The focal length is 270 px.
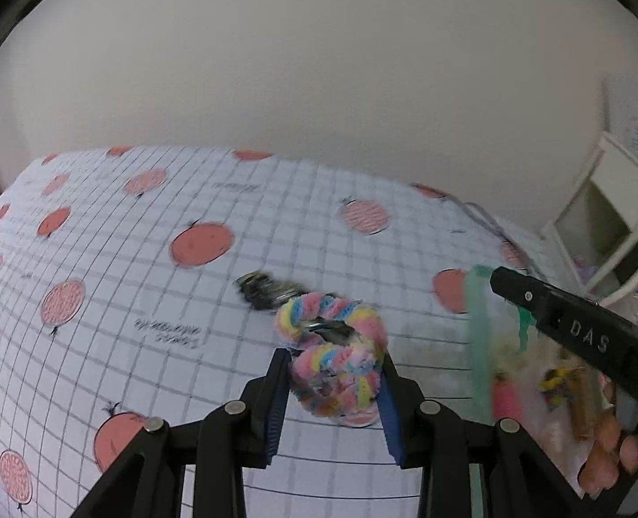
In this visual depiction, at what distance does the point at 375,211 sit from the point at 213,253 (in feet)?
0.692

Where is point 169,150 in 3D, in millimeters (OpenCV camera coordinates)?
(-263, -198, 406)

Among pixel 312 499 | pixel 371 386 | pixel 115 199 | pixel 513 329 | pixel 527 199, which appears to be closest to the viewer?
pixel 371 386

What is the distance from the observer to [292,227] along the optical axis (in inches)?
12.29

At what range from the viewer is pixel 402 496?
141mm

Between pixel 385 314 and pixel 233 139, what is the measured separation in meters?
0.422

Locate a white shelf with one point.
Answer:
(611, 217)

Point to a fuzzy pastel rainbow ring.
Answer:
(339, 373)

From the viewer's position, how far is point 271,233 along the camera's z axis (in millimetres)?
300

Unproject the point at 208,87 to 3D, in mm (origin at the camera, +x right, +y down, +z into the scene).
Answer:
(-200, -316, 395)

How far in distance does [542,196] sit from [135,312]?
71.9 centimetres

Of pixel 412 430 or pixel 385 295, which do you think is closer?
pixel 412 430

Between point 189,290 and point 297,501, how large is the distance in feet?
0.664

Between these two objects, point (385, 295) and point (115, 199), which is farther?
point (115, 199)

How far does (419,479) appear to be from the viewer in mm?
151

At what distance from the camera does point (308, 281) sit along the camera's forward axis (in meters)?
0.264

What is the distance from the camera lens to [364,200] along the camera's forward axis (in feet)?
1.213

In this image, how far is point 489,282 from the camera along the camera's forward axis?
28.7 cm

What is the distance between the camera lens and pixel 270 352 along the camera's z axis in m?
0.211
